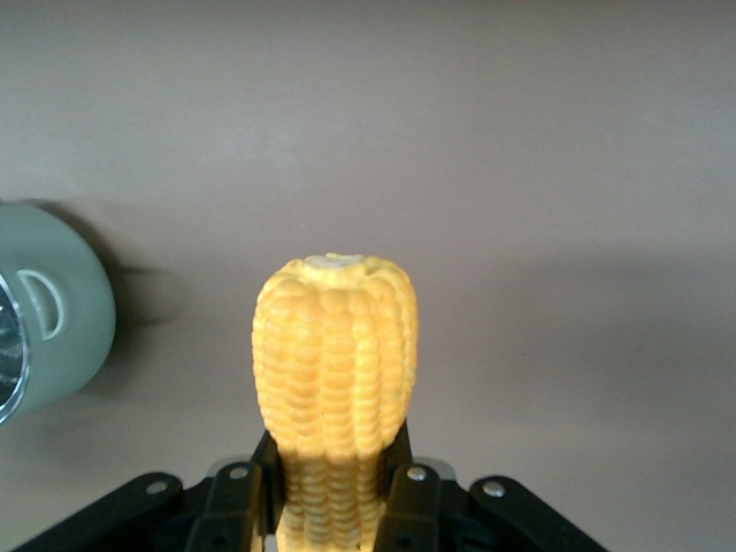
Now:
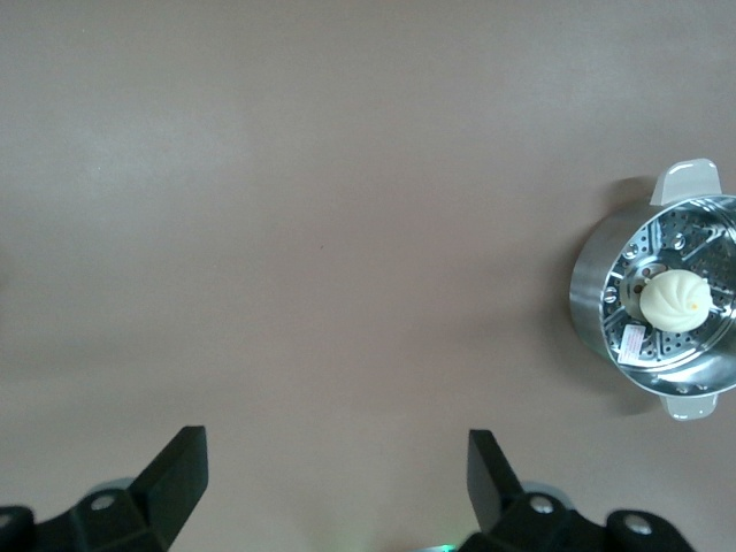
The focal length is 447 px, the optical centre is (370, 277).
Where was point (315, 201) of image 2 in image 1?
[530, 300]
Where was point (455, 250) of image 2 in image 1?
[687, 386]
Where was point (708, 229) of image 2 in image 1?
out of view
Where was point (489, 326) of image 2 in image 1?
[705, 480]
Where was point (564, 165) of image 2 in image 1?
out of view
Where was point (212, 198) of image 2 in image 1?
[414, 274]
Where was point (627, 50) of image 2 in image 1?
out of view
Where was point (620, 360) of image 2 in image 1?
out of view
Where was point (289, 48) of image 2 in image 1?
[544, 126]
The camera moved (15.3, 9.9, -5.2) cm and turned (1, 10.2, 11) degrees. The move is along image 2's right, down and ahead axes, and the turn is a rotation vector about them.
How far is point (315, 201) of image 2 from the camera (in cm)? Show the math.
Match in image 1: (530, 300)
Lens distortion: small
Corrected for the turn = (530, 300) rotated by (-1, -10.2, -11) degrees = (447, 284)
Parallax in x = 447 - 315 = 132 px
Pixels from centre = 447 - 370 = 77 px
Depth = (focal length * move right - pixels from centre * move ahead) / parallax = (447 * 15.3 - 77 * (-5.2)) / 132 = (6839.1 - (-400.4)) / 132 = 7239.5 / 132 = 54.8 cm
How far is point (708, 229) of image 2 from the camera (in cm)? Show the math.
Match in image 1: out of view, so can't triangulate
Estimated depth ~ 54.9 cm
